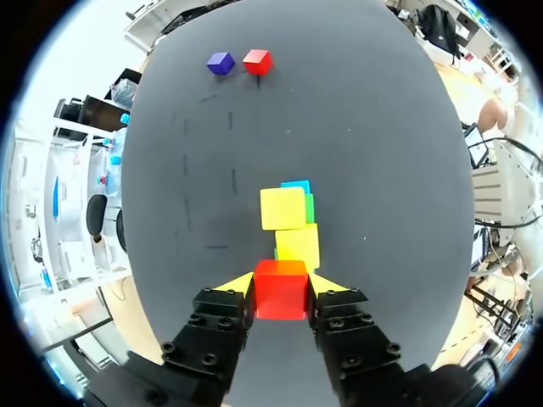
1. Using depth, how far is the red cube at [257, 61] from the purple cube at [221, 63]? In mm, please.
66 mm
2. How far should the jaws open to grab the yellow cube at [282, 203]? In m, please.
0.032 m
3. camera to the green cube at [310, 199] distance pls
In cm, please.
15.8 cm
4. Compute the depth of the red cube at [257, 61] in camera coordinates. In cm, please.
18.7 cm
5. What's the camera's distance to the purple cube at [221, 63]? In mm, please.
202 mm
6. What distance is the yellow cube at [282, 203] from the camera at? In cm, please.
12.6 cm
